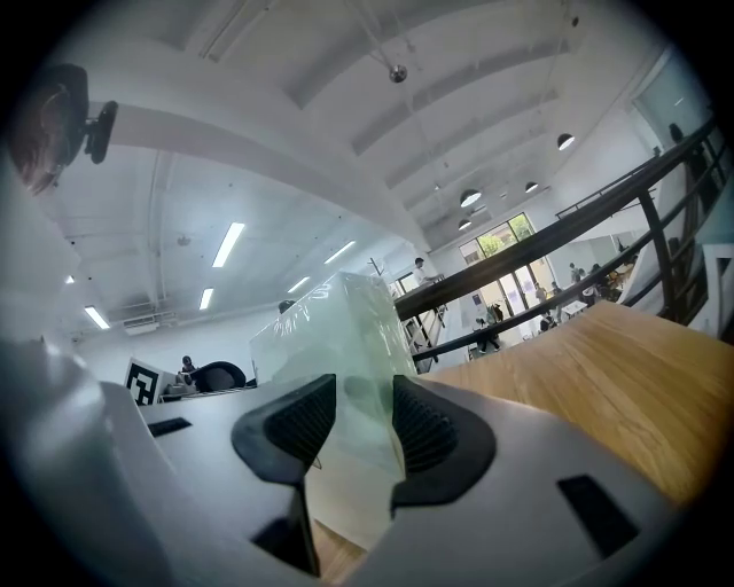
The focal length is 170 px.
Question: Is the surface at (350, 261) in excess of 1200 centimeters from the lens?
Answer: nope

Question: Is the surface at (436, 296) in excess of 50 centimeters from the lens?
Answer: yep

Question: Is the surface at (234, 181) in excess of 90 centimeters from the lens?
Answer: yep

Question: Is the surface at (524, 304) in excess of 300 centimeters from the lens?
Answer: yep

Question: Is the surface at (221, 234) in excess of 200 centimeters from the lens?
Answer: yep

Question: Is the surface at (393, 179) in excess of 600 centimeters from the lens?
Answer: nope

